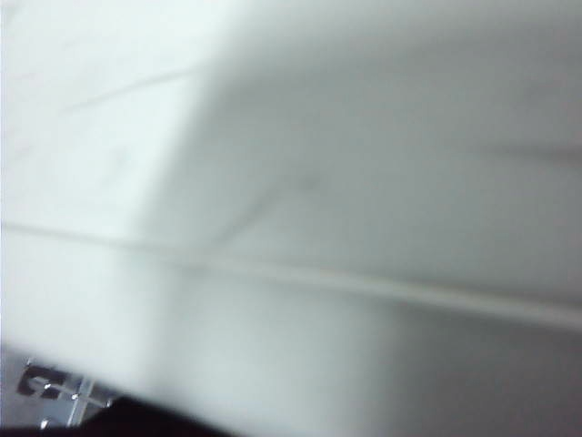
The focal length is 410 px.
camera-to-pixel (x=165, y=396) distance: 3in
proximity winner pixel (x=383, y=317) vs pixel (x=185, y=390): pixel (x=185, y=390)
farther one between pixel (x=530, y=321) and pixel (x=420, y=421): pixel (x=530, y=321)
lens-to-pixel (x=428, y=405) distance: 3in
